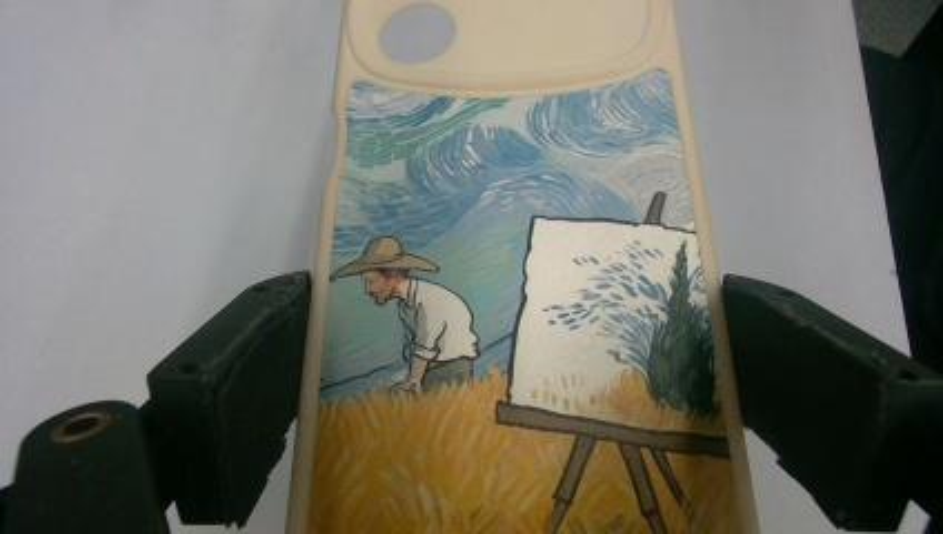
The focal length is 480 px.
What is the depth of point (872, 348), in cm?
6.2
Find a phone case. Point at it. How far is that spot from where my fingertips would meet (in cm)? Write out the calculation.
Where the fingertips would meet: at (512, 299), depth ≈ 11.4 cm
Phone case: at (519, 399), depth ≈ 7.5 cm
Forward = object depth - fingertip depth = 7.5 - 11.4 = -3.9 cm
Right of the fingertips ≈ -0.2 cm
Down from the fingertips ≈ 1.3 cm
Distance = √(forward² + right² + down²) = √((-3.9)² + (-0.2)² + 1.3²) = 4.1 cm
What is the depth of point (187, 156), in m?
0.246
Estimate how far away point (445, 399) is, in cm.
7.5
